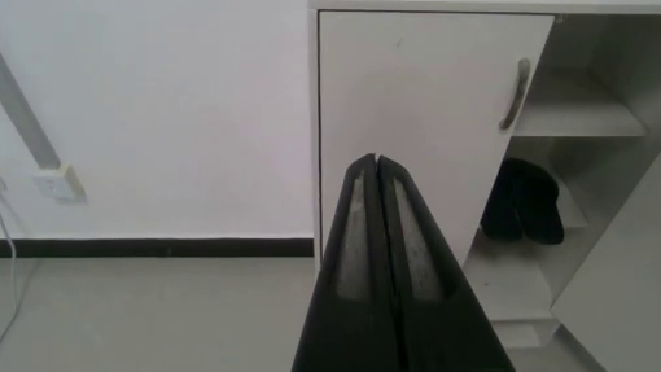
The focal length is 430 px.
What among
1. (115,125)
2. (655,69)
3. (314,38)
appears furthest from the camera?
(115,125)

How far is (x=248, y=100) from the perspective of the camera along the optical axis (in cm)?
78.0

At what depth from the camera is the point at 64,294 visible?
1.008 metres

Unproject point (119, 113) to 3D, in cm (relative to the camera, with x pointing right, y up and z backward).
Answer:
(-38.9, 13.4, -79.6)

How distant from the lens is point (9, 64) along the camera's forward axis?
2.391 ft

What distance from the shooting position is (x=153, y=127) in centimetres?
81.9

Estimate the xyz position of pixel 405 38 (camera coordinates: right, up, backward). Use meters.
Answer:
(0.073, 0.146, -0.419)

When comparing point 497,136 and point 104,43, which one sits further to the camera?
point 104,43

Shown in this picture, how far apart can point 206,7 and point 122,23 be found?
140 millimetres

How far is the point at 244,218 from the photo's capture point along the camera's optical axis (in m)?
0.992

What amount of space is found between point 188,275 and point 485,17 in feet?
2.909

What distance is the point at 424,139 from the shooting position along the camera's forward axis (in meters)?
0.507

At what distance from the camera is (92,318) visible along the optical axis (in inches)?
38.05

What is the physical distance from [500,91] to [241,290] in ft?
2.501

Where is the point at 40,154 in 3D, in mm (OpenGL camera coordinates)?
(-565, 61, -842)

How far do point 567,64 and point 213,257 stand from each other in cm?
87.8

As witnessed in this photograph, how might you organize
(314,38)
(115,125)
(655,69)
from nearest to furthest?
(314,38), (655,69), (115,125)

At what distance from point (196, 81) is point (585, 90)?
0.654 meters

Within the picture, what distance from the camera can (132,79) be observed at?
2.462ft

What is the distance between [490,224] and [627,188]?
0.212 metres

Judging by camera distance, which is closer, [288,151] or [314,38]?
[314,38]

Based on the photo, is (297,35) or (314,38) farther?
(297,35)

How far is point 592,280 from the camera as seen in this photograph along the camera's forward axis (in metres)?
0.721
